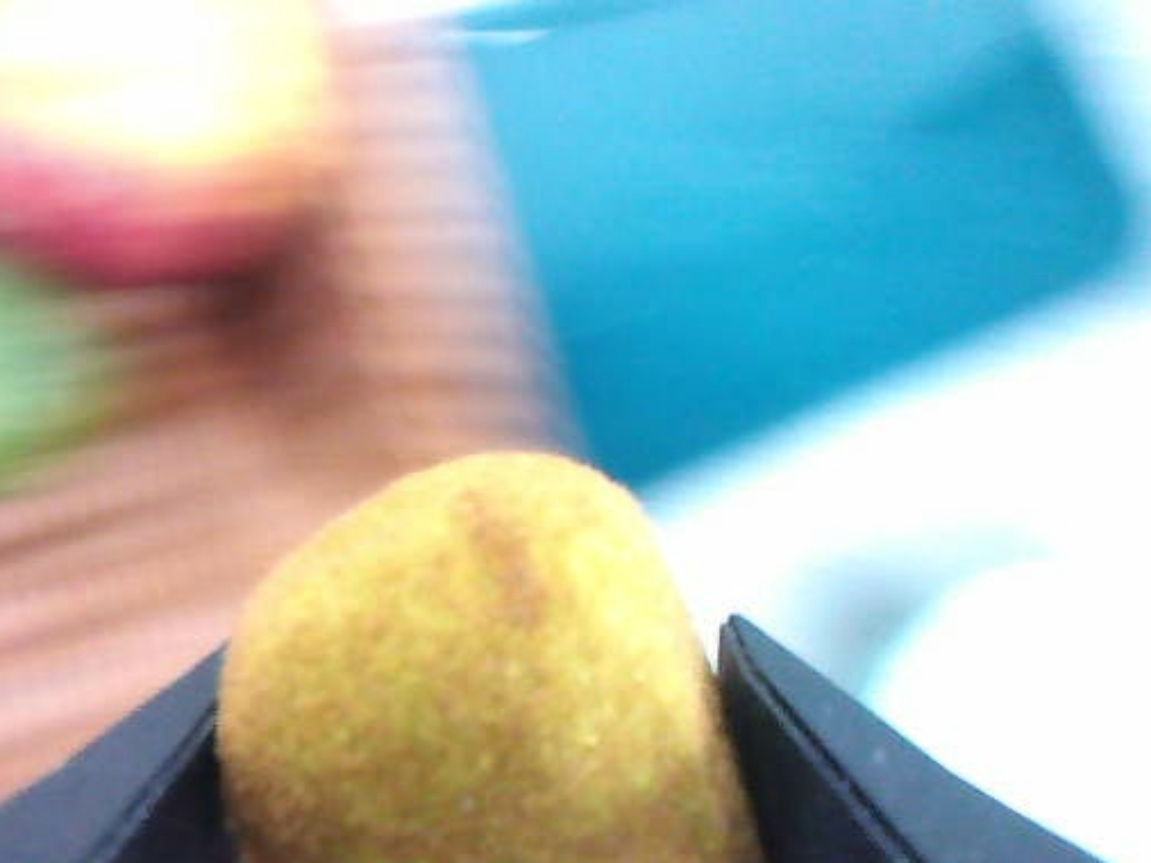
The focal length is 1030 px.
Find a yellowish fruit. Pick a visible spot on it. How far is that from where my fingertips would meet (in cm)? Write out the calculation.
Where the fingertips would meet: pixel (511, 648), depth ≈ 12.3 cm
Yellowish fruit: pixel (482, 707), depth ≈ 9.0 cm
Ahead = object depth - fingertip depth = 9.0 - 12.3 = -3.3 cm
Right of the fingertips ≈ -0.3 cm
Down from the fingertips ≈ -0.3 cm
Straight-line distance = √(ahead² + right² + down²) = √((-3.3)² + (-0.3)² + (-0.3)²) = 3.3 cm
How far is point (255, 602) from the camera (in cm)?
10.6
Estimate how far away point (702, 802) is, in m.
0.094
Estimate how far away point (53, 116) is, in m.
0.204
